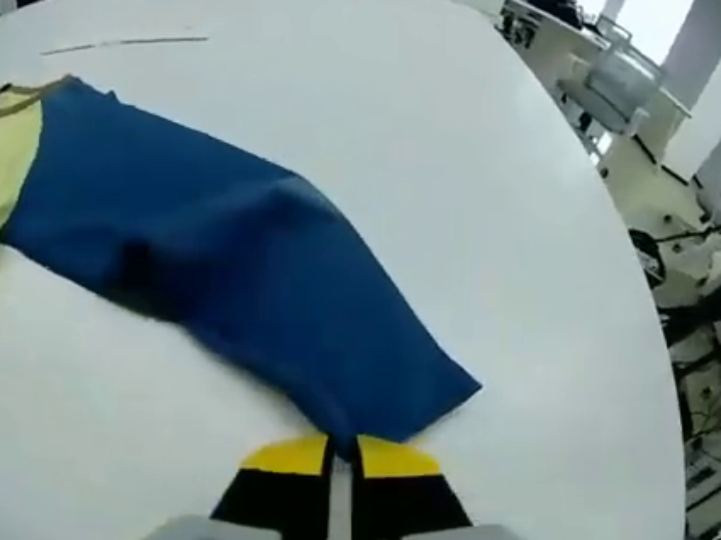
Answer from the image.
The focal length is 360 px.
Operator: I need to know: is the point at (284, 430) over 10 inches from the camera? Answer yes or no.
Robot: No
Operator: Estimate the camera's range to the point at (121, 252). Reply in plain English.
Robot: Somewhere near 5.9 inches.
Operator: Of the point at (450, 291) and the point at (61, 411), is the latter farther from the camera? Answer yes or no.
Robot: No
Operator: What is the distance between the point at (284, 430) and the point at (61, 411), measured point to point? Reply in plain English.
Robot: Around 4.0 inches, point to point.
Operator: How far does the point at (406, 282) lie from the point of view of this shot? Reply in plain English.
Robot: It's roughly 7.1 inches from the lens.
